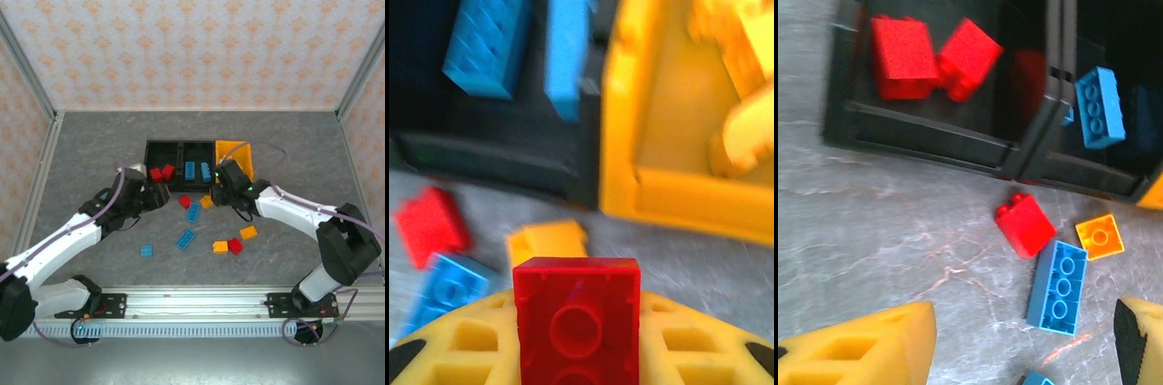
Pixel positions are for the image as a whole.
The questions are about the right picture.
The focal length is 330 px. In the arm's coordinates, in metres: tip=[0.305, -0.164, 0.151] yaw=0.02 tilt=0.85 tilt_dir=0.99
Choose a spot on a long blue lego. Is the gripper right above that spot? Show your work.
Long blue lego: at (1059, 285)
Where the gripper would land: (907, 291)
Error right in the image ≈ 0.110 m
Error up in the image ≈ 0.001 m
Image right, in the arm's axes = (cos(yaw), sin(yaw)) = (cos(0.02), sin(0.02)) = (1.000, 0.020)
Image up, in the arm's axes = (-sin(yaw), cos(yaw)) = (-0.020, 1.000)
Move = error right * image right + error up * image up = 0.110 * (1.000, 0.020) + 0.001 * (-0.020, 1.000) = (0.110, 0.003) m
Goal = tip + move = (0.305, -0.164) + (0.110, 0.003) = (0.415, -0.161) m
Length of the move = sqrt(0.110^2 + 0.003^2) = 0.110 m
Lined up (within 0.02 m)? 0.110 >= 0.02, so no
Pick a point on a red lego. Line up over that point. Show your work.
Red lego: at (1025, 225)
Where the gripper would land: (907, 291)
Error right in the image ≈ 0.079 m
Error up in the image ≈ 0.044 m
Image right, in the arm's axes = (cos(yaw), sin(yaw)) = (cos(0.02), sin(0.02)) = (1.000, 0.020)
Image up, in the arm's axes = (-sin(yaw), cos(yaw)) = (-0.020, 1.000)
Move = error right * image right + error up * image up = 0.079 * (1.000, 0.020) + 0.044 * (-0.020, 1.000) = (0.078, 0.046) m
Goal = tip + move = (0.305, -0.164) + (0.078, 0.046) = (0.383, -0.118) m
Length of the move = sqrt(0.078^2 + 0.046^2) = 0.091 m
Lined up already (within 0.02 m)? 0.091 >= 0.02, so no
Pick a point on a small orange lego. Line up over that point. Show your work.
Small orange lego: at (1099, 236)
Where the gripper would land: (907, 291)
Error right in the image ≈ 0.150 m
Error up in the image ≈ 0.039 m
Image right, in the arm's axes = (cos(yaw), sin(yaw)) = (cos(0.02), sin(0.02)) = (1.000, 0.020)
Image up, in the arm's axes = (-sin(yaw), cos(yaw)) = (-0.020, 1.000)
Move = error right * image right + error up * image up = 0.150 * (1.000, 0.020) + 0.039 * (-0.020, 1.000) = (0.149, 0.042) m
Goal = tip + move = (0.305, -0.164) + (0.149, 0.042) = (0.454, -0.122) m
Length of the move = sqrt(0.149^2 + 0.042^2) = 0.155 m
Lined up already (within 0.02 m)? 0.155 >= 0.02, so no
